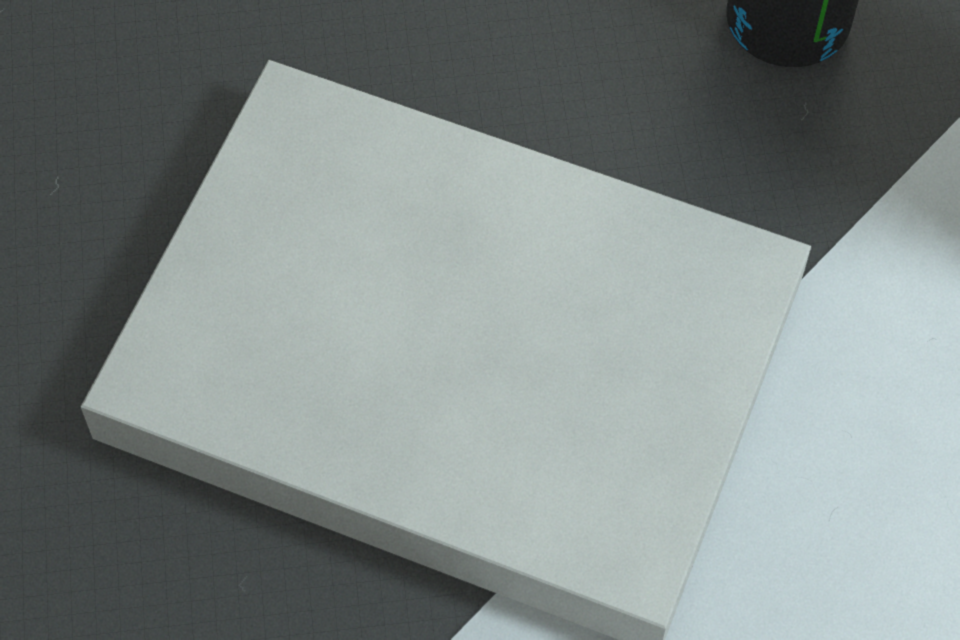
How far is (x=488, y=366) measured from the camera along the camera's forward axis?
2.588ft

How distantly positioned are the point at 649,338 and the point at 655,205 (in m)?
0.06

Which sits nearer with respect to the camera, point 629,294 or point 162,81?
point 629,294

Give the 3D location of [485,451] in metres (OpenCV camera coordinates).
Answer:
(0.002, 0.048, 0.773)

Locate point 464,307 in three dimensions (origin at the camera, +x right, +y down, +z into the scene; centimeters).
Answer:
(-0.6, -0.5, 80.0)

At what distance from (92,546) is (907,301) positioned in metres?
0.33

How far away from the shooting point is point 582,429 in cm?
77.7

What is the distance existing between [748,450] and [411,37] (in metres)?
0.23

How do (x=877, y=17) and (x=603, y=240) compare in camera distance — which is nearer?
(x=603, y=240)

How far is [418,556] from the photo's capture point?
2.552 ft

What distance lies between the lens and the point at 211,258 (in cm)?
81.0

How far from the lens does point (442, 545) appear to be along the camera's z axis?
0.76 m

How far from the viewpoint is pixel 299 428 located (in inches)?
30.59

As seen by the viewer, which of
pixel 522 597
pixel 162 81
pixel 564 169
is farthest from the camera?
pixel 162 81

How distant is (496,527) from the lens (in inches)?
29.89

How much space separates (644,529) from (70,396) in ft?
0.75

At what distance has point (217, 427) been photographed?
2.549ft
